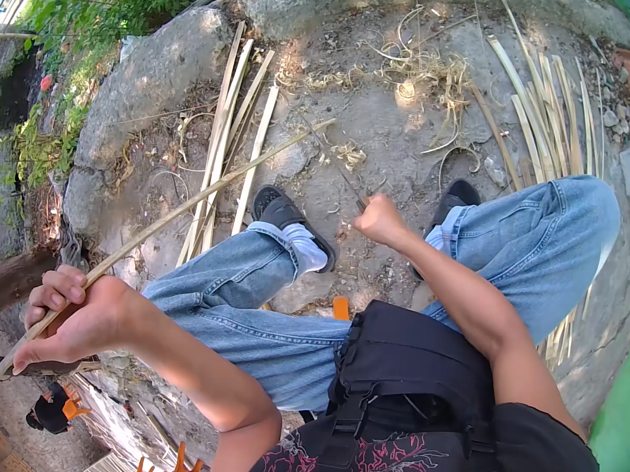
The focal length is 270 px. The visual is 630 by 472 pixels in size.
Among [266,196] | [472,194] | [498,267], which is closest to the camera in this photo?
[498,267]

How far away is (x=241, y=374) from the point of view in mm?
283

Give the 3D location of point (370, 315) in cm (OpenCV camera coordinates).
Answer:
(7.9, 11.2, 35.7)

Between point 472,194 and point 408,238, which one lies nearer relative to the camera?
point 408,238

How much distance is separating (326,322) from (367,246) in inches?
12.33

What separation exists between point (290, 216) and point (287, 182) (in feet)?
0.332

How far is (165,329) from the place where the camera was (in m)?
0.208

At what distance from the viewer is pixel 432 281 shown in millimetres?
366

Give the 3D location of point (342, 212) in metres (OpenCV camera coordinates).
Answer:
(0.071, -0.060, 0.686)

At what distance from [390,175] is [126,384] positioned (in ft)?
5.573

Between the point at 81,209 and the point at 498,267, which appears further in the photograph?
the point at 81,209

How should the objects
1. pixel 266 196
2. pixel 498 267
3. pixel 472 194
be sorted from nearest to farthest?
pixel 498 267 → pixel 472 194 → pixel 266 196

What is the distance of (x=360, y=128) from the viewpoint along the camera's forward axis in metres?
0.644

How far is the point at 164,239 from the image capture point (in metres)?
0.783

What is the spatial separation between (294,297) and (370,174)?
0.391 meters

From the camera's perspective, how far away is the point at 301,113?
658 mm

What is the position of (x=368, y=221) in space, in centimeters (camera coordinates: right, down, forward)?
(8.8, -2.4, 43.1)

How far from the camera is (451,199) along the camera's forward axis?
575 mm

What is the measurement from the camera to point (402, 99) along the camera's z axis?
0.601m

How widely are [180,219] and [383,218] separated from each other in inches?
25.41

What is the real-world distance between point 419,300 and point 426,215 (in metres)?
0.231

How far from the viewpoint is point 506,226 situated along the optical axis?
35.7 cm
